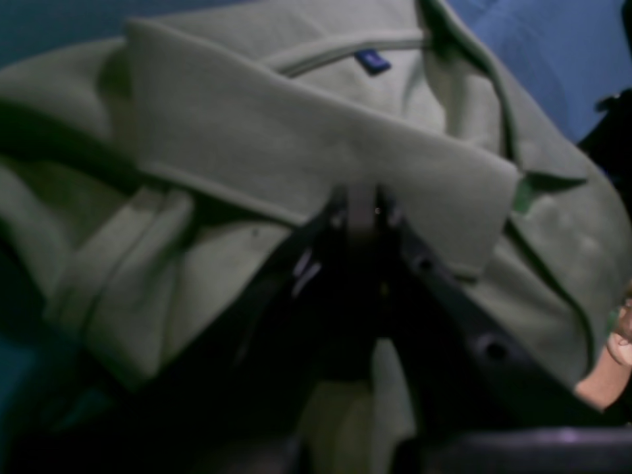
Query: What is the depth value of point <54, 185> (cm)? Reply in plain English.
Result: I'd say 12.2 centimeters.
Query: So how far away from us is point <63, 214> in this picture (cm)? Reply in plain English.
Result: It's about 12.1 centimeters away.
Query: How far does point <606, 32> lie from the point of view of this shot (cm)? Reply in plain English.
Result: I'd say 31.3 centimeters.
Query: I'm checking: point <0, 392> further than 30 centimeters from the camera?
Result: no
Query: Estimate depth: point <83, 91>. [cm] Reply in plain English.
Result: 11.6 centimeters or so.
